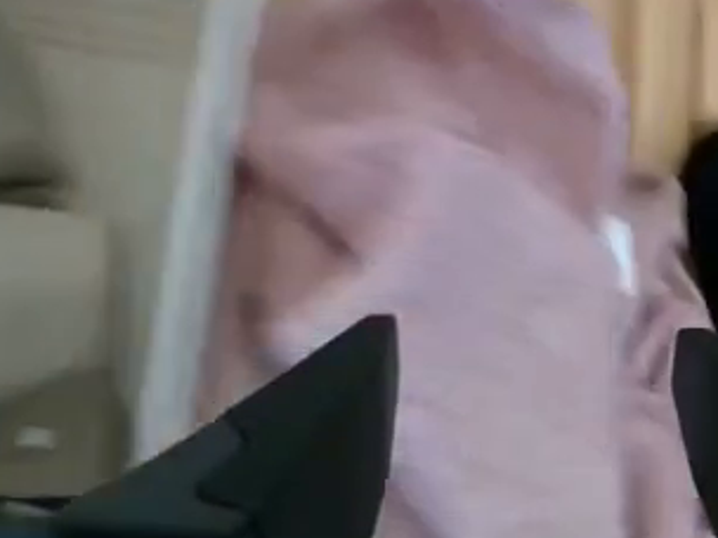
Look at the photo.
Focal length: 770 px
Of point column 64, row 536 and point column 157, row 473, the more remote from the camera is point column 157, row 473.
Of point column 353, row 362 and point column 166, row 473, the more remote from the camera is point column 353, row 362.
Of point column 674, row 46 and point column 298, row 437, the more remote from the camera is point column 674, row 46.
